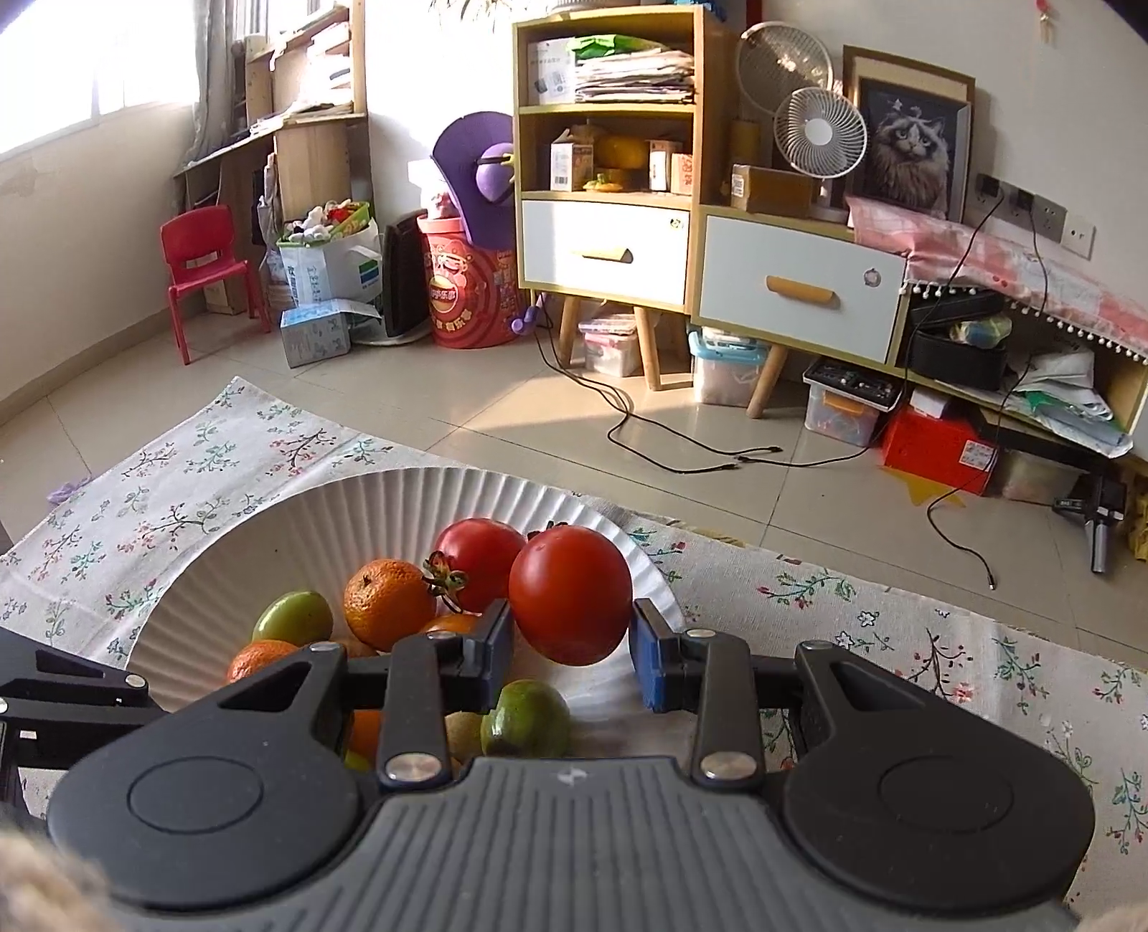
Any idea how wide the red tomato seen at (x=572, y=590) is? Roughly is fine. roughly 0.03 meters
Estimate, in the real 3D scene, the distance from the red tomato seen at (x=572, y=590) to the white ribbed plate seen at (x=313, y=538). Roughly is fine. roughly 0.14 meters
Looking at this photo, what's the depth of the white ribbed plate seen at (x=313, y=538)? Roughly is fine. roughly 0.22 meters
Find the distance between the red tomato seen at (x=572, y=590) and the camera. Roughly is fine. roughly 0.13 meters
